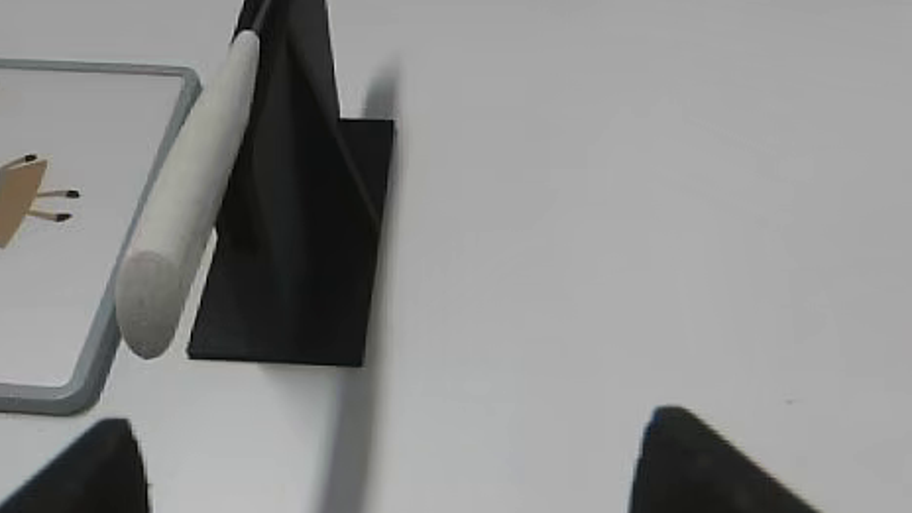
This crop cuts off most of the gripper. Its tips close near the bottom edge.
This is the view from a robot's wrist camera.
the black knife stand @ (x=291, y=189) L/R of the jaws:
Left.
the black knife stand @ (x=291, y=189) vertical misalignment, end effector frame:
Down 52 millimetres.
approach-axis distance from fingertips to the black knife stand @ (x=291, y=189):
278 millimetres.
